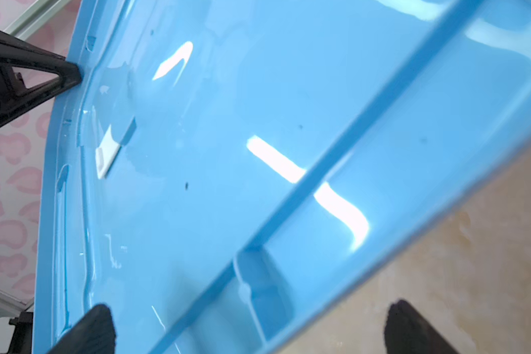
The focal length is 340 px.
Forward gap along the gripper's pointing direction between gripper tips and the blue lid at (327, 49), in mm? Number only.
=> 16
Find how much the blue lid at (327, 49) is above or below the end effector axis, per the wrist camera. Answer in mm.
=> up 67
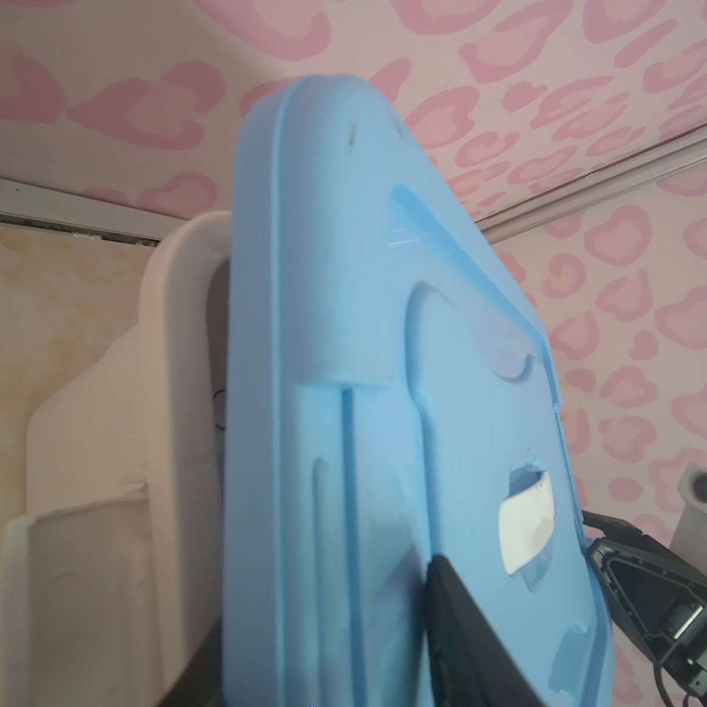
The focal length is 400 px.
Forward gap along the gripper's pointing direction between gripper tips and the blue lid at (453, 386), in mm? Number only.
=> 52
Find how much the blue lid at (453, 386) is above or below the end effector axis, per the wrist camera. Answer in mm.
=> up 19
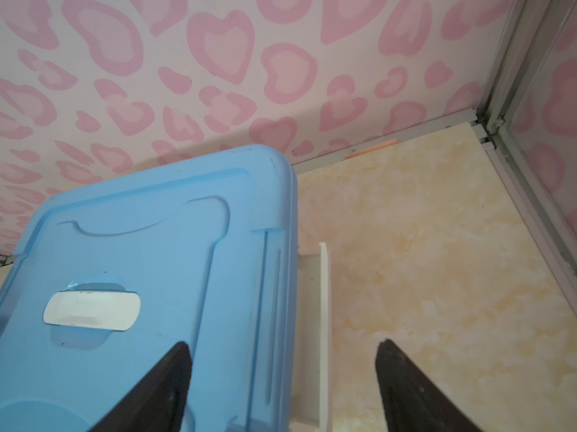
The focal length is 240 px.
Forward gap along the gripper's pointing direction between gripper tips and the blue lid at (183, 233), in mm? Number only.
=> 97
